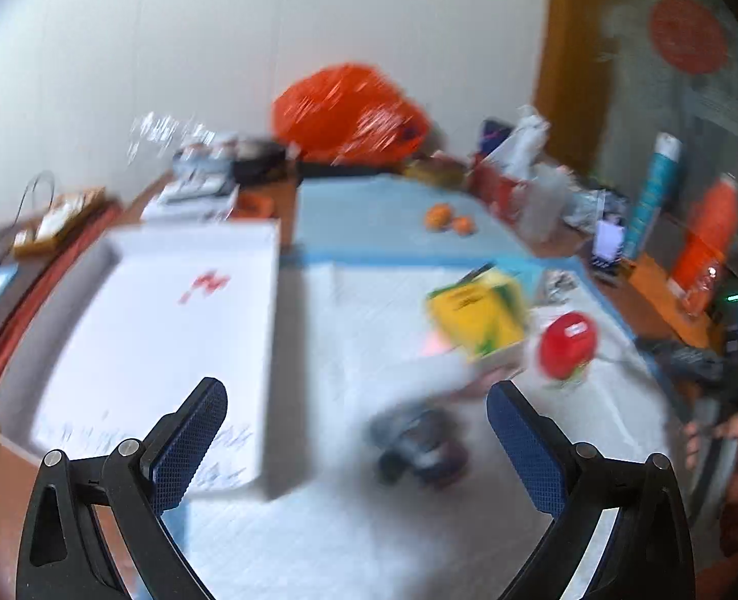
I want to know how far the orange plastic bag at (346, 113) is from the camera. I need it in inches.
20.5
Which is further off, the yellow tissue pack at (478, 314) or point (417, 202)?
point (417, 202)
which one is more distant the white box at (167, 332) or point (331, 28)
point (331, 28)
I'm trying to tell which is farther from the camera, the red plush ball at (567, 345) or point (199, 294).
point (199, 294)
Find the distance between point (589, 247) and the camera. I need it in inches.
19.8
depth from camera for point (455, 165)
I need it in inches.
26.2
